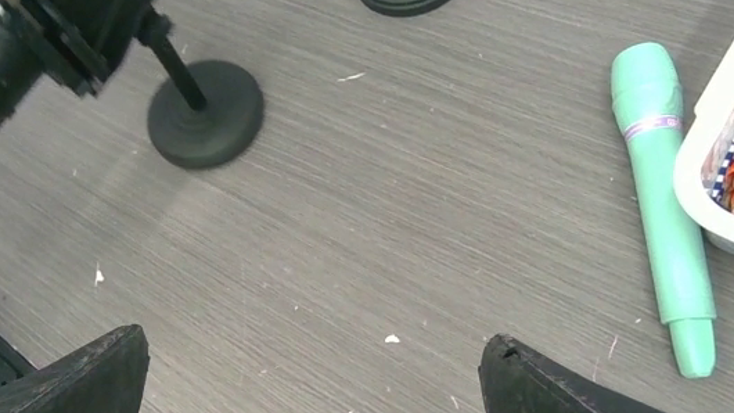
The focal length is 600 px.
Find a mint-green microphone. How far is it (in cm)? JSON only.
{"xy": [646, 83], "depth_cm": 41.2}
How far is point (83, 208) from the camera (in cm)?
57.9
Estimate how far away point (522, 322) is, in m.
0.429
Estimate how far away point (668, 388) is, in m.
0.389
